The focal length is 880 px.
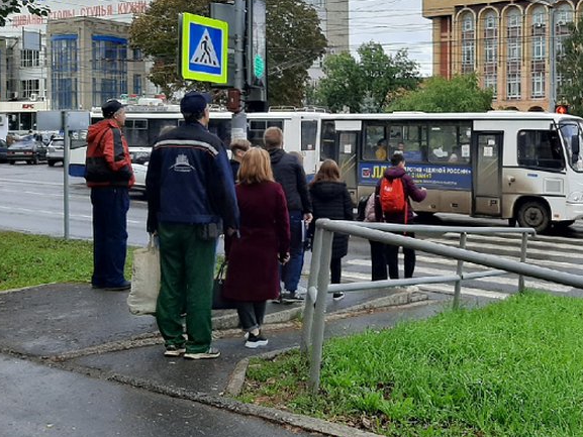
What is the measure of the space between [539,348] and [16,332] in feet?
14.0

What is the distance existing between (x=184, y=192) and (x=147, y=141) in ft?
86.0

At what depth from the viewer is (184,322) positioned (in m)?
7.29

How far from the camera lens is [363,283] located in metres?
6.05

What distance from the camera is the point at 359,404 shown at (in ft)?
17.0

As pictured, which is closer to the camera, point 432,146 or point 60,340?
point 60,340

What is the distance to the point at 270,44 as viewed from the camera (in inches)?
1992

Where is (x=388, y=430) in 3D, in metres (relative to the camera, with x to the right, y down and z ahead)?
(0.54, 1.18, 4.87)

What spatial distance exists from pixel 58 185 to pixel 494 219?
63.5ft

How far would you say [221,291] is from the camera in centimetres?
696

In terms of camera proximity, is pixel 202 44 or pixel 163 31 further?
pixel 163 31

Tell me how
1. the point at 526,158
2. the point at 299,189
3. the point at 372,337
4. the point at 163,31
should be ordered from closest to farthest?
the point at 372,337 → the point at 299,189 → the point at 526,158 → the point at 163,31

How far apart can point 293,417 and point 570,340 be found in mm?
2712

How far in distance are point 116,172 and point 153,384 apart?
158 inches

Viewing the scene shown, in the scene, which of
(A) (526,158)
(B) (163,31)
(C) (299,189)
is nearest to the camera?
(C) (299,189)

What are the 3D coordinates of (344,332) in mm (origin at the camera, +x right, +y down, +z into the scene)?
(411, 891, 6852)

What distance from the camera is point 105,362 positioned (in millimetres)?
6500

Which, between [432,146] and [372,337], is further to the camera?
[432,146]

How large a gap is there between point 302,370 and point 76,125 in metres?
14.3

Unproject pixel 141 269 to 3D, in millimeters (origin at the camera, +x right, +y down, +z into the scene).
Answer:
(-1146, 395, 6813)

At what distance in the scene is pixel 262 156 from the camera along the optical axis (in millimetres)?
7082

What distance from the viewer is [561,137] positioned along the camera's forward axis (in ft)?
65.9

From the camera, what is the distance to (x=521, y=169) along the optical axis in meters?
20.6
